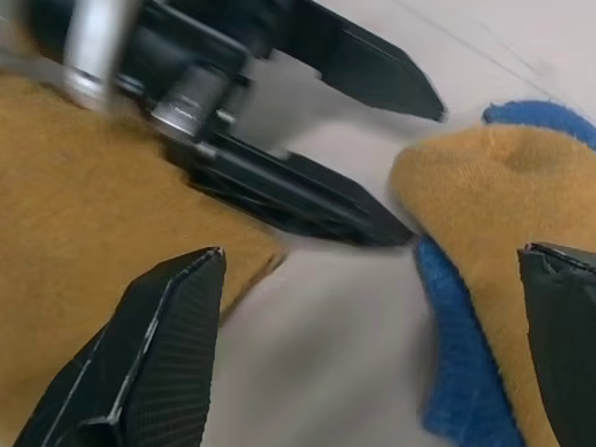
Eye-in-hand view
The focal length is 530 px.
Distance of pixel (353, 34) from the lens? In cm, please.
approximately 20.1cm
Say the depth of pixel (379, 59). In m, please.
approximately 0.202m
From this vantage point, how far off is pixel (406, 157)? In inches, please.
approximately 7.7in
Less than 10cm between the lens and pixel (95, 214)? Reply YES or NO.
NO
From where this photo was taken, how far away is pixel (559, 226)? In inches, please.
approximately 6.1in
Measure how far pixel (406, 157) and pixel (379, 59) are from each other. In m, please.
approximately 0.041m
